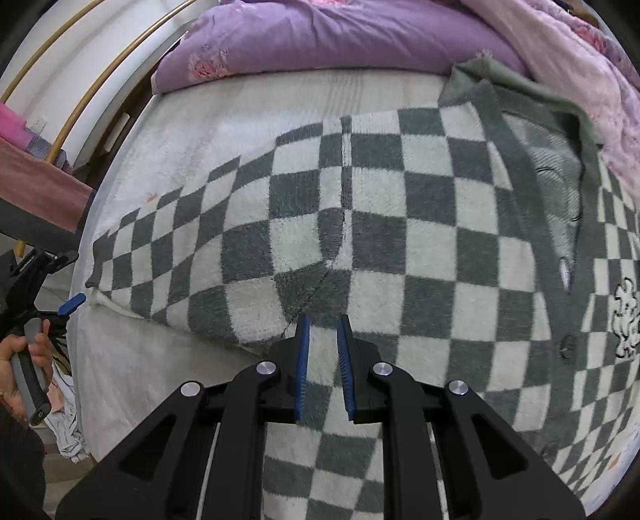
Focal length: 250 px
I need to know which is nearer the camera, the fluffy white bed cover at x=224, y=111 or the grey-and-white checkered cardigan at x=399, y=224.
The grey-and-white checkered cardigan, I think.
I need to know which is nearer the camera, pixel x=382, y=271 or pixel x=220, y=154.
Pixel x=382, y=271, I think.
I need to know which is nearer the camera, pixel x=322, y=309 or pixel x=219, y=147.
Pixel x=322, y=309, I think.
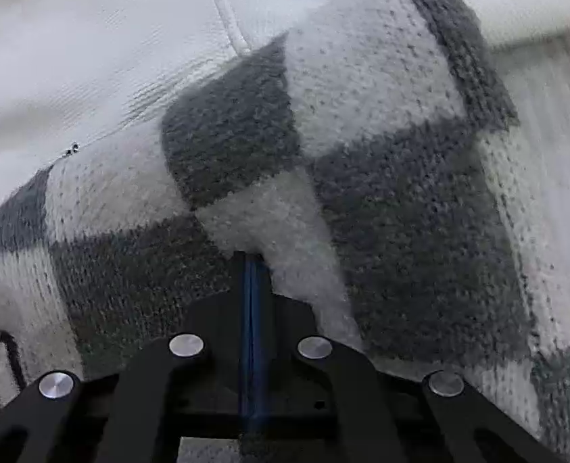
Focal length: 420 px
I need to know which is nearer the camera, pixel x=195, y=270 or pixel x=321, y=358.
Pixel x=321, y=358, I think.
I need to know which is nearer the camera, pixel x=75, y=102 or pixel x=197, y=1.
Pixel x=197, y=1, I think.
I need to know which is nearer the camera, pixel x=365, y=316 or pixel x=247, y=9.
Pixel x=365, y=316, I think.
